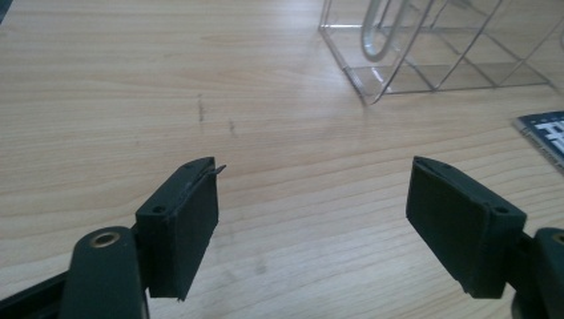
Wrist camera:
Query: Say whether the rack seen at (432, 53) sits closer to the lens than the spot at pixel (358, 258) does. True or false?
Result: false
Query: please estimate depth for the spot at pixel (154, 137)
In centimetres, please. Tell me briefly.
Result: 19.5 cm or so.
Query: What's the distance to the spot at pixel (490, 109) from the camera position? In centimetres, please. Tell me briefly.
Result: I'd estimate 27.1 cm.
Query: Which one is less deep in the scene, the spot at pixel (156, 20) or the spot at pixel (91, 93)? Tell me briefly.
Result: That would be the spot at pixel (91, 93).
Query: Range to the spot at pixel (59, 144)? In centimetres, please. Tell me briefly.
Result: It's 18.1 cm away.
